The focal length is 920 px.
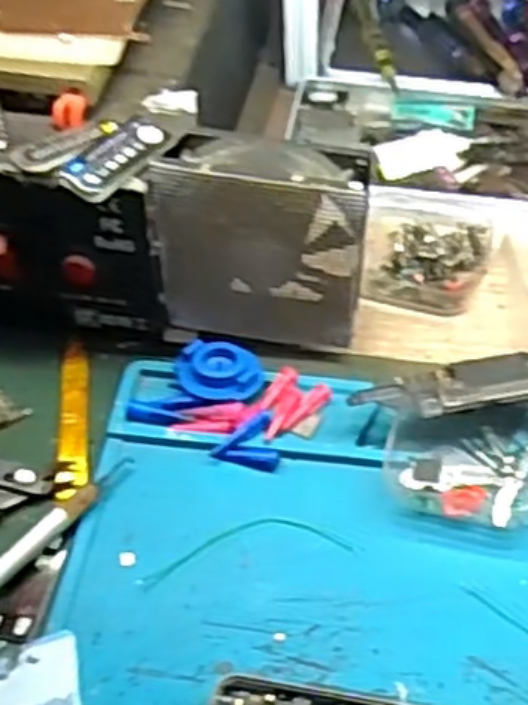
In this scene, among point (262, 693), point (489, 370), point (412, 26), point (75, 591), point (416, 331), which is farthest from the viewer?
point (412, 26)

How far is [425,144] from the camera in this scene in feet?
1.647

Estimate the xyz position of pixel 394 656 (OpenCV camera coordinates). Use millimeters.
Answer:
(45, 105, 305)

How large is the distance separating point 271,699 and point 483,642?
7.7 cm

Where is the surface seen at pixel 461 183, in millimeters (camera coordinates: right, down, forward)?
(101, -85, 480)

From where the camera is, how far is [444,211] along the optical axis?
0.461 m

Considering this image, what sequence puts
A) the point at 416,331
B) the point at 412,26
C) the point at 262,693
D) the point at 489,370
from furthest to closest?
the point at 412,26 → the point at 416,331 → the point at 489,370 → the point at 262,693

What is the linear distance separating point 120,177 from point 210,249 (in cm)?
5.0

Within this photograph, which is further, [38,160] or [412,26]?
[412,26]

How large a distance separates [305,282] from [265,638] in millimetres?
153

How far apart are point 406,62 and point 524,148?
0.089 m

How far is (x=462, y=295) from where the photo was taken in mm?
429

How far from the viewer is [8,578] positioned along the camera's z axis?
1.075 ft

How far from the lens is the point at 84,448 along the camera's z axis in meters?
0.374

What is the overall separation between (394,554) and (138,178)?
164mm

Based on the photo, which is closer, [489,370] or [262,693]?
[262,693]

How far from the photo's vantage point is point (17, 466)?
1.181 feet

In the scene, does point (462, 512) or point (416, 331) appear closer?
point (462, 512)

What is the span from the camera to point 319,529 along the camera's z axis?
0.339m

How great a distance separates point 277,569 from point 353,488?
45 millimetres

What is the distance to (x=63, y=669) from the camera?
30.4cm

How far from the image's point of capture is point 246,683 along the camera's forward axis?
0.968 ft

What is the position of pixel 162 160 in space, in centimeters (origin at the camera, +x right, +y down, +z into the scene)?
(-3.6, -6.8, 35.3)
